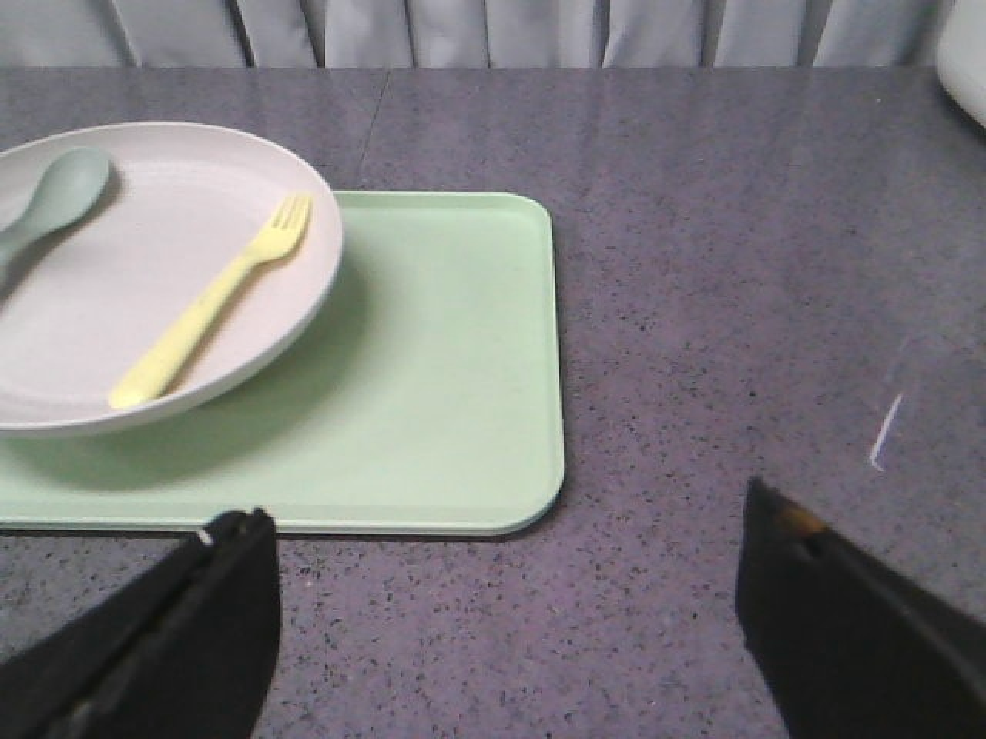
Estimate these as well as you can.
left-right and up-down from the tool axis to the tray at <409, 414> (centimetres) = 4.4 to the left; 8.9 down
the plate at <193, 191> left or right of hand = left
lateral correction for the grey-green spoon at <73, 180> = left
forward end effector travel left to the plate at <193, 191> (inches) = 14.9
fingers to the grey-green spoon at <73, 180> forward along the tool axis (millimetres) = 363
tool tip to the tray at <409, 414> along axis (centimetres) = 24.0
